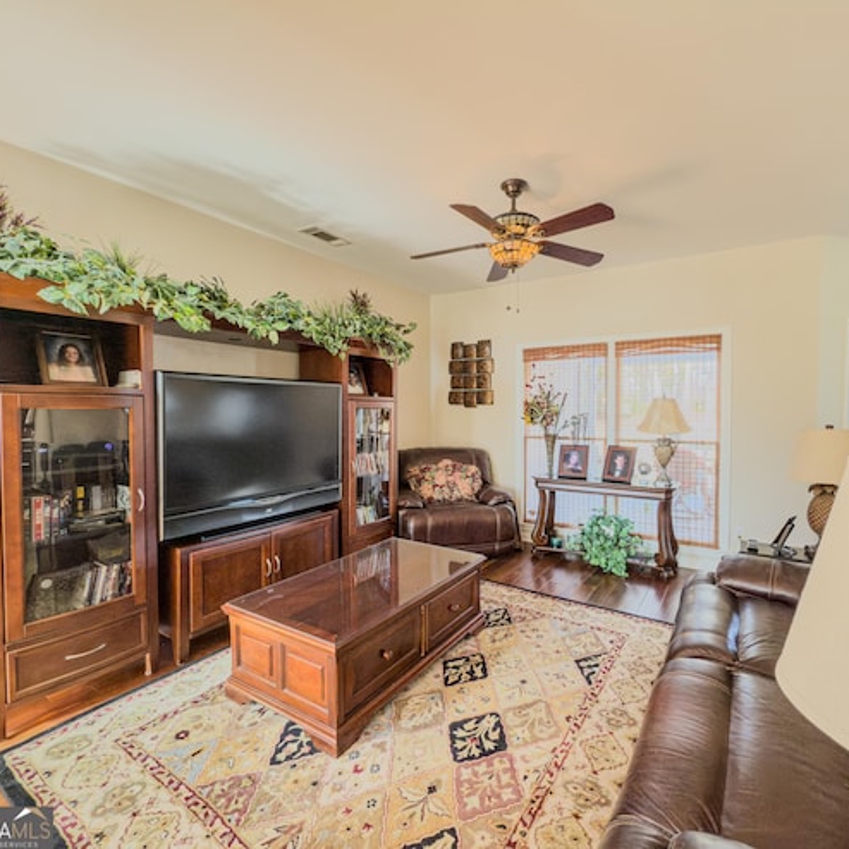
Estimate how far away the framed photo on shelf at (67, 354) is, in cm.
233.0
